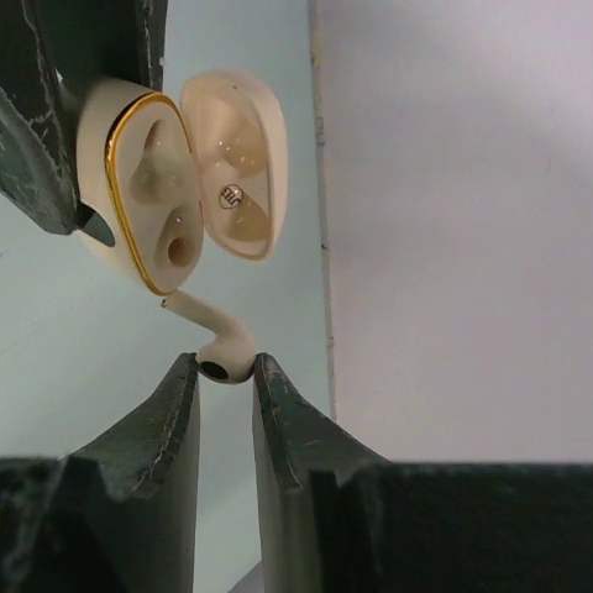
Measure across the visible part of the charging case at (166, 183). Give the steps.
True size ≈ 4.3 cm
Edge pixels: (80, 188), (286, 177)
Apparent size = √((286 − 80)² + (188 − 177)²) = 206 px
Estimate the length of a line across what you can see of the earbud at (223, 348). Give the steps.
True size ≈ 2.5 cm
Edge pixels: (194, 298), (242, 382)
Apparent size = √((242 − 194)² + (382 − 298)²) = 97 px
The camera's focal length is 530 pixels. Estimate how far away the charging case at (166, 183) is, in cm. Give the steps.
Distance from the camera = focal length × true size ÷ apparent size = 530 × 4.3 ÷ 206 = 11.1 cm
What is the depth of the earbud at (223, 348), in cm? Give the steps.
Distance from the camera = focal length × true size ÷ apparent size = 530 × 2.5 ÷ 97 = 13.7 cm
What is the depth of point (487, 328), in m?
0.551
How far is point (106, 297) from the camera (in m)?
0.447
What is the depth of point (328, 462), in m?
0.073
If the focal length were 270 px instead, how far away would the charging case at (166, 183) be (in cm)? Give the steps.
Distance from the camera = focal length × true size ÷ apparent size = 270 × 4.3 ÷ 206 = 5.6 cm
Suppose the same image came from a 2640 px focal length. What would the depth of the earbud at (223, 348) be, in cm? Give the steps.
Distance from the camera = focal length × true size ÷ apparent size = 2640 × 2.5 ÷ 97 = 68.0 cm
